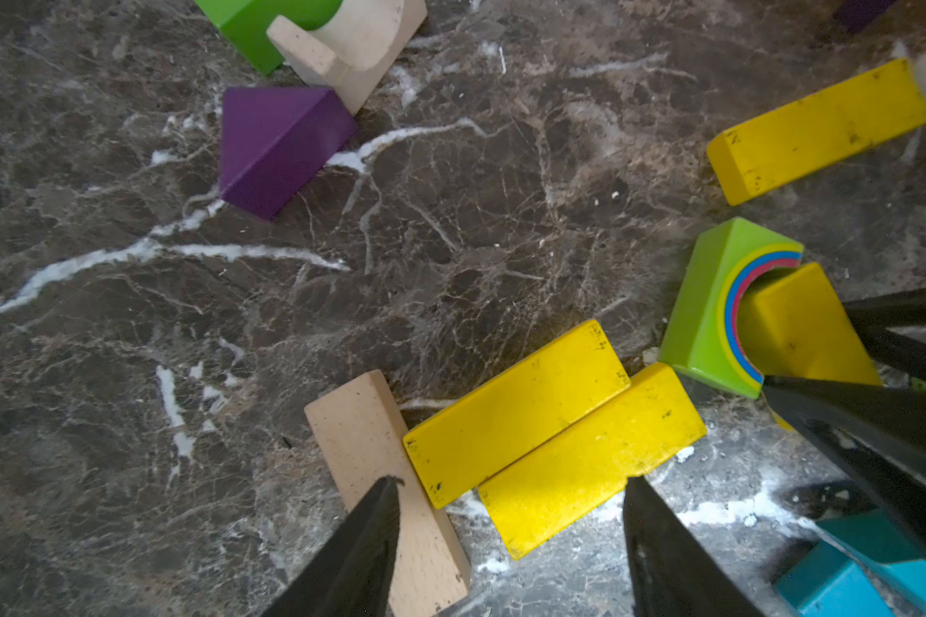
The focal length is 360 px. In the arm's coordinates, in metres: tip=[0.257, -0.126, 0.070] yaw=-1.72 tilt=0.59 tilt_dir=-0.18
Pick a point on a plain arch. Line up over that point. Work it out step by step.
Plain arch: pixel (355, 31)
Going straight down, the gripper lands at: (508, 445)
Offset right in the picture ~ -0.066 m
Offset up in the picture ~ 0.166 m
Picture right, in the arm's axes = (cos(yaw), sin(yaw)) = (cos(-1.72), sin(-1.72)) = (-0.149, -0.989)
Picture up, in the arm's axes = (-sin(yaw), cos(yaw)) = (0.989, -0.149)
Move = offset right * picture right + offset up * picture up = -0.066 * (-0.149, -0.989) + 0.166 * (0.989, -0.149) = (0.174, 0.041) m
Goal = tip + move = (0.257, -0.126) + (0.174, 0.041) = (0.431, -0.085) m
Length of the move = sqrt(0.174**2 + 0.041**2) = 0.179 m
Lined up before moving (within 0.02 m)? 0.179 >= 0.02, so no
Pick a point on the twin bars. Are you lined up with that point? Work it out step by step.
Twin bars: pixel (518, 414)
Going straight down, the gripper lands at: (508, 445)
Offset right in the picture ~ 0.004 m
Offset up in the picture ~ 0.011 m
Picture right, in the arm's axes = (cos(yaw), sin(yaw)) = (cos(-1.72), sin(-1.72)) = (-0.149, -0.989)
Picture up, in the arm's axes = (-sin(yaw), cos(yaw)) = (0.989, -0.149)
Move = offset right * picture right + offset up * picture up = 0.004 * (-0.149, -0.989) + 0.011 * (0.989, -0.149) = (0.010, -0.006) m
Goal = tip + move = (0.257, -0.126) + (0.010, -0.006) = (0.267, -0.132) m
Length of the move = sqrt(0.010**2 + (-0.006)**2) = 0.012 m
Lined up (within 0.02 m)? 0.012 < 0.02, so yes
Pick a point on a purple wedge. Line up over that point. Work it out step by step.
Purple wedge: pixel (277, 151)
Going straight down, the gripper lands at: (508, 445)
Offset right in the picture ~ -0.089 m
Offset up in the picture ~ 0.107 m
Picture right, in the arm's axes = (cos(yaw), sin(yaw)) = (cos(-1.72), sin(-1.72)) = (-0.149, -0.989)
Picture up, in the arm's axes = (-sin(yaw), cos(yaw)) = (0.989, -0.149)
Move = offset right * picture right + offset up * picture up = -0.089 * (-0.149, -0.989) + 0.107 * (0.989, -0.149) = (0.119, 0.072) m
Goal = tip + move = (0.257, -0.126) + (0.119, 0.072) = (0.376, -0.054) m
Length of the move = sqrt(0.119**2 + 0.072**2) = 0.139 m
Lined up before moving (within 0.02 m)? 0.139 >= 0.02, so no
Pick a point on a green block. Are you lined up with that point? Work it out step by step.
Green block: pixel (259, 11)
Going straight down, the gripper lands at: (508, 445)
Offset right in the picture ~ -0.099 m
Offset up in the picture ~ 0.162 m
Picture right, in the arm's axes = (cos(yaw), sin(yaw)) = (cos(-1.72), sin(-1.72)) = (-0.149, -0.989)
Picture up, in the arm's axes = (-sin(yaw), cos(yaw)) = (0.989, -0.149)
Move = offset right * picture right + offset up * picture up = -0.099 * (-0.149, -0.989) + 0.162 * (0.989, -0.149) = (0.175, 0.074) m
Goal = tip + move = (0.257, -0.126) + (0.175, 0.074) = (0.432, -0.052) m
Length of the move = sqrt(0.175**2 + 0.074**2) = 0.190 m
Lined up (within 0.02 m)? 0.190 >= 0.02, so no
